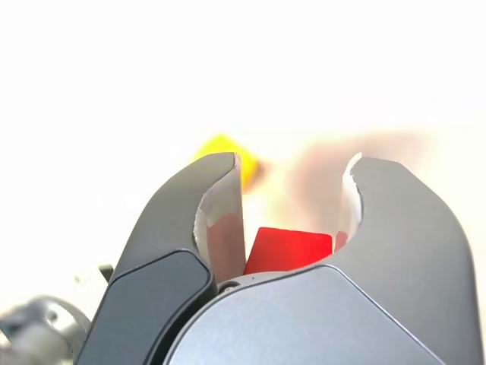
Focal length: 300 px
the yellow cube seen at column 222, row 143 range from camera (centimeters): 23
